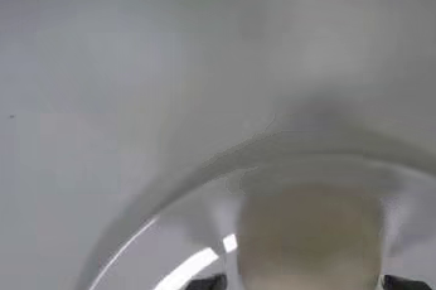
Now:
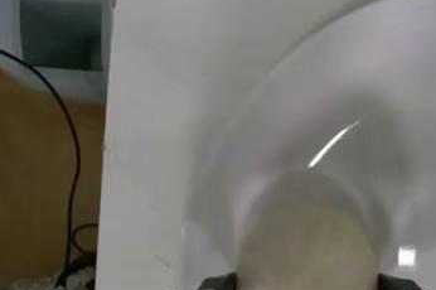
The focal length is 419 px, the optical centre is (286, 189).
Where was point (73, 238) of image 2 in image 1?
out of view
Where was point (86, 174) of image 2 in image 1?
hidden
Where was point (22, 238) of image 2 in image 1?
out of view
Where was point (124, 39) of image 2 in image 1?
out of view
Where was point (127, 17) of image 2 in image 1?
out of view
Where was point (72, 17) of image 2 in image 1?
out of view
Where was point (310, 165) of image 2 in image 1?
out of view
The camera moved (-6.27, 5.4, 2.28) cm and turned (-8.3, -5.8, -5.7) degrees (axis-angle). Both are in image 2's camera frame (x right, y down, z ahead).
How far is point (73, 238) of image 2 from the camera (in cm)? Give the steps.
In image 1: out of view, so can't triangulate
Depth by eye ≈ 104.4 cm
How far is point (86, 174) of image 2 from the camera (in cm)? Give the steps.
In image 1: hidden, so can't triangulate
Depth by eye ≈ 100.4 cm
